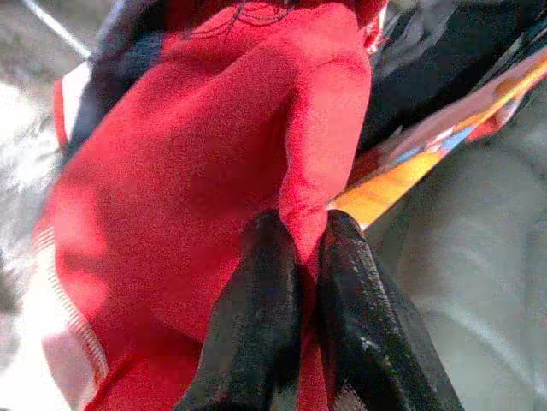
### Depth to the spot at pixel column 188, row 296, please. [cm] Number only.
11.5

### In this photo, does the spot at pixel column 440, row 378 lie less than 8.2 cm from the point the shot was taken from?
yes

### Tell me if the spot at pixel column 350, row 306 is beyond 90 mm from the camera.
no

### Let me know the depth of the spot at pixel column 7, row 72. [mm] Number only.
825

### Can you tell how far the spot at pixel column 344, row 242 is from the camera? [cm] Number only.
7.1

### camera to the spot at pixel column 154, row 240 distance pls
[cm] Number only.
11.6

